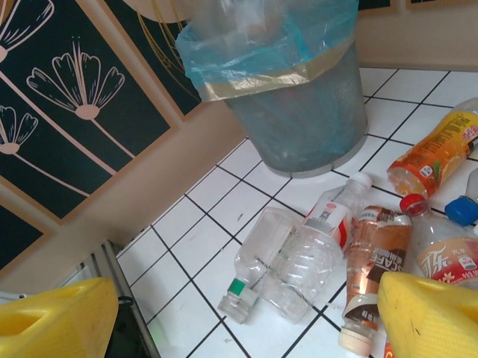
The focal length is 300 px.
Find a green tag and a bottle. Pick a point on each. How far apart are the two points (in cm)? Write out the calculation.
Green tag: pixel (236, 287), depth ≈ 39.1 cm
Bottle: pixel (426, 167), depth ≈ 36.6 cm
Difference across the image ≈ 28.6 cm
Depth difference = 39.1 − 36.6 = 2.5 cm
Distance = √(difference across the image² + depth difference²) = √(28.6² + 2.5²) = 28.7 cm
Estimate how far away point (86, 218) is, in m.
0.646
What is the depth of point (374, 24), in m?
0.642
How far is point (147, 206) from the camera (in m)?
0.718
